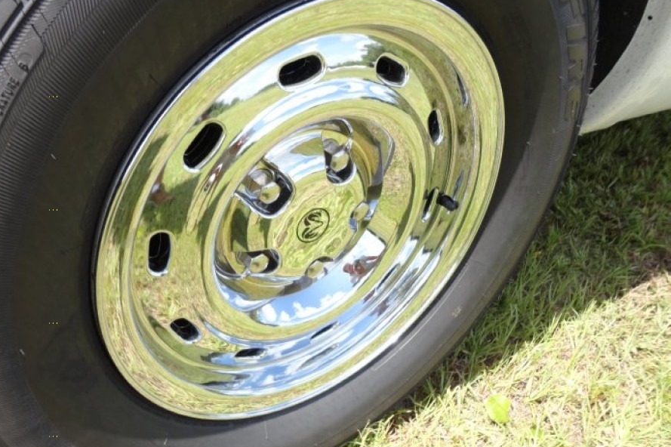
The segment joining the hubcap center cap at (306, 201) and the chrome trim ring at (298, 205) has a length of 0.3 inches.
Judging from the image, the hubcap center cap at (306, 201) is about 7.4 inches long.
Physically, the chrome trim ring at (298, 205) is about 18.0 inches in length.
